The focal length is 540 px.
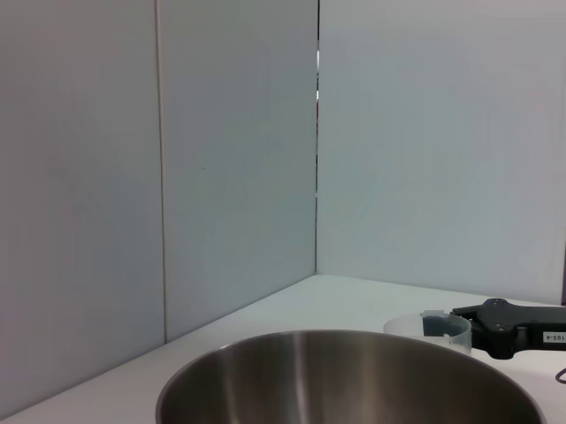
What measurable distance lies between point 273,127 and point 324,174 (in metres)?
0.178

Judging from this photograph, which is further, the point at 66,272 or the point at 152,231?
the point at 152,231

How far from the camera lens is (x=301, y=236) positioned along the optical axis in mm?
929

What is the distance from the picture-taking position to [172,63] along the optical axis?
61.8cm

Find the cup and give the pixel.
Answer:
(424, 326)

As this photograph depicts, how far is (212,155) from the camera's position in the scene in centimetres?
69.5

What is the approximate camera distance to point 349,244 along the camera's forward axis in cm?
96.0

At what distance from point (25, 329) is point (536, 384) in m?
0.484

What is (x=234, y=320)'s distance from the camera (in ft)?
2.362

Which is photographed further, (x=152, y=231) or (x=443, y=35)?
(x=443, y=35)

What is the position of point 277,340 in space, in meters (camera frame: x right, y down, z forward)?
(0.000, 0.097, 0.413)

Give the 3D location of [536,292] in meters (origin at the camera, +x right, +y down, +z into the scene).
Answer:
(0.394, 0.120, 0.827)

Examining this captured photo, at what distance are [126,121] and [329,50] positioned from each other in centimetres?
48.2

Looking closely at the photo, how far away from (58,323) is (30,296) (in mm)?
43

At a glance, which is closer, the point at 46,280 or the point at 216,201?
the point at 46,280

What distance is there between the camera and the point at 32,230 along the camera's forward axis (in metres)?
0.477

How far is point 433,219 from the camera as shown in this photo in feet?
2.902

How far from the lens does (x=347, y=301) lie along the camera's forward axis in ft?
2.686
